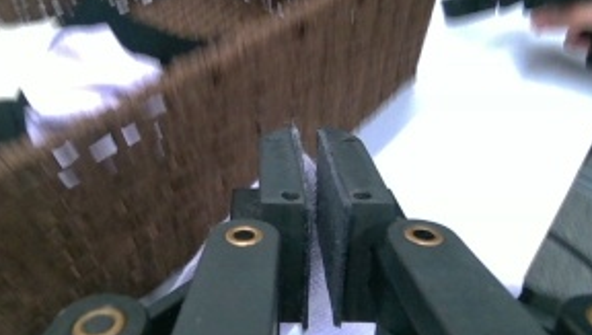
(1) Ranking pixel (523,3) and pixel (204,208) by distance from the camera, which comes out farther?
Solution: The more distant is pixel (523,3).
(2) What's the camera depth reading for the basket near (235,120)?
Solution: About 0.196 metres from the camera.
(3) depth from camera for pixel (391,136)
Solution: That's 0.329 metres.
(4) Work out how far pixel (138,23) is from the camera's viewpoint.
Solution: Looks like 0.334 metres.
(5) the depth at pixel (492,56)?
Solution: Roughly 0.413 metres from the viewpoint.
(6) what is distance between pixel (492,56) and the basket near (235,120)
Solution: Estimated: 0.309 metres.
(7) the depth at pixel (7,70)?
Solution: About 0.302 metres.
